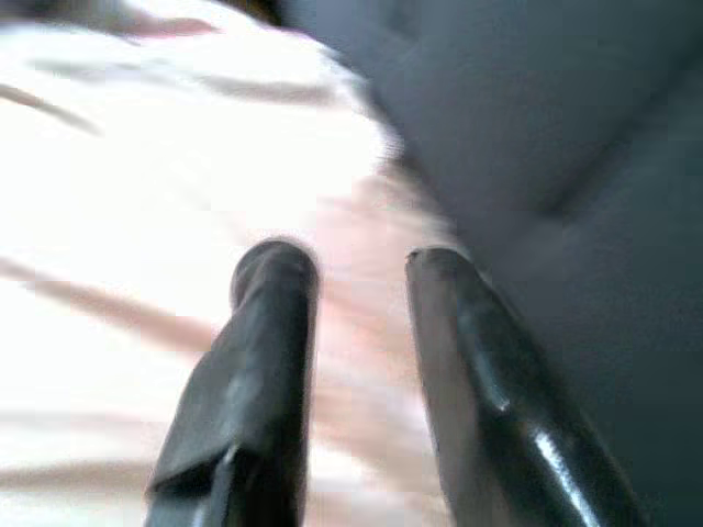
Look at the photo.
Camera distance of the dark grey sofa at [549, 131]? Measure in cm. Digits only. 29.4
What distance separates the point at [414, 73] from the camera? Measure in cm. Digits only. 41.4
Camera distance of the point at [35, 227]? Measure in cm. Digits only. 26.0
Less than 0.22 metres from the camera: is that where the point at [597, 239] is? No
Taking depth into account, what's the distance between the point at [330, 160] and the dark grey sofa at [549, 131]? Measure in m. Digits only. 0.165
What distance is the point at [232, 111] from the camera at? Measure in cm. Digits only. 36.8
